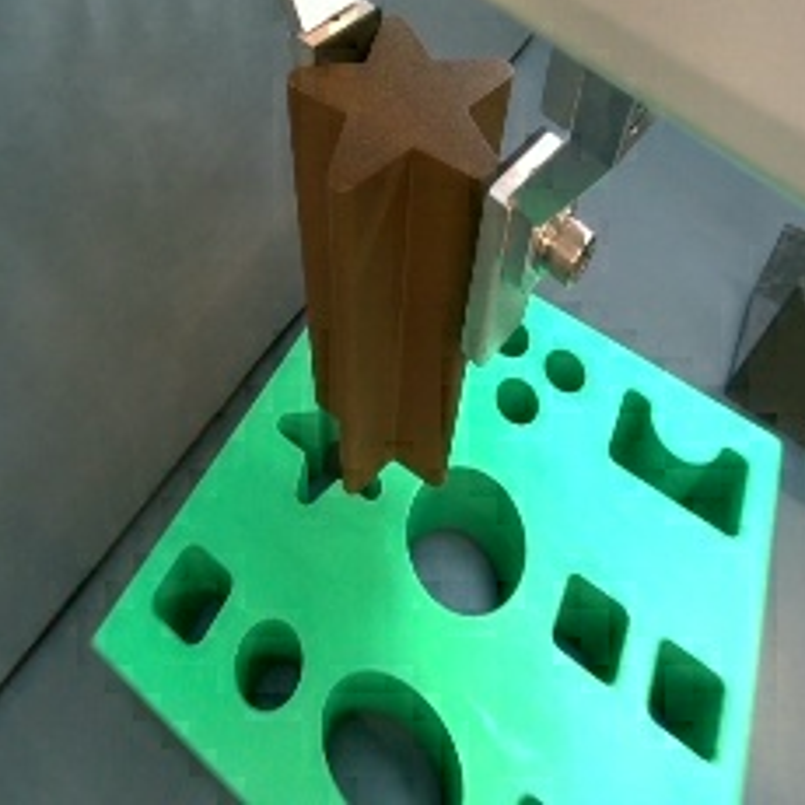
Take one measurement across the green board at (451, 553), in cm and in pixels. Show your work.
Actual size ≈ 26.8 cm
Edges: (152, 553), (768, 553)
Size in the image = 768 - 152 = 616 px
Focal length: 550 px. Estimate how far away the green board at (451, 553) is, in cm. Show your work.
Depth = focal length * actual size / size in the image = 550 * 26.8 / 616 = 23.9 cm
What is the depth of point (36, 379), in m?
0.26
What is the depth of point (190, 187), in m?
0.31
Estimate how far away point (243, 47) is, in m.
0.33
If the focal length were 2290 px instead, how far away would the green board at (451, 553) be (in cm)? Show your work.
Depth = focal length * actual size / size in the image = 2290 * 26.8 / 616 = 99.6 cm
